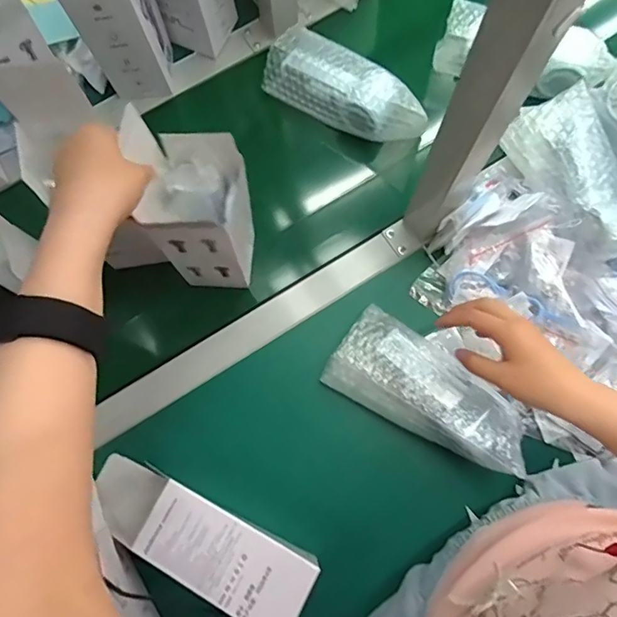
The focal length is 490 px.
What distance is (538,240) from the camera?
1.696 feet

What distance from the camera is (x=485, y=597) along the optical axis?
0.317 metres

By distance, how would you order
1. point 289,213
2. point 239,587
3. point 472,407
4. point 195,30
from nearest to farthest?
point 239,587
point 472,407
point 195,30
point 289,213

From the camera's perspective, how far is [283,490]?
0.564 m

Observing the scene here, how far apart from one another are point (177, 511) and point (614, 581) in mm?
358

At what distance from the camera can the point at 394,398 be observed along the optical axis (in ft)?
1.637

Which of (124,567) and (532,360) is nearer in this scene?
(532,360)

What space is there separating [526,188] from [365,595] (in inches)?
19.25

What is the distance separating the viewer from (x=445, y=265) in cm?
57.1

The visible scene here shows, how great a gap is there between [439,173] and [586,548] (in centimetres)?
31.5

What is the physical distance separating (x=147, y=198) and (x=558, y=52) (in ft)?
1.772

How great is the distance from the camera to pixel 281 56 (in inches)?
23.46

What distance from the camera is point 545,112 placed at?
52.3 cm

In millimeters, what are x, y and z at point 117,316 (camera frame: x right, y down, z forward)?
(-240, 10, 615)

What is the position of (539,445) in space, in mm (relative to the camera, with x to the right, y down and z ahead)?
(250, 148, 529)

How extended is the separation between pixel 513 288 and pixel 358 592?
36.9cm

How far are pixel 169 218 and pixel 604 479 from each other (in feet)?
1.492

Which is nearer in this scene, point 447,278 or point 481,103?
point 481,103

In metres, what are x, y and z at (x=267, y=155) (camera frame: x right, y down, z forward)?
(-0.072, -0.267, 0.854)

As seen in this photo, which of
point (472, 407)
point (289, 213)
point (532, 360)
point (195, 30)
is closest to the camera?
point (532, 360)

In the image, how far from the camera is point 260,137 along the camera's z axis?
833 millimetres

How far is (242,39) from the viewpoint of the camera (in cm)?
66.5
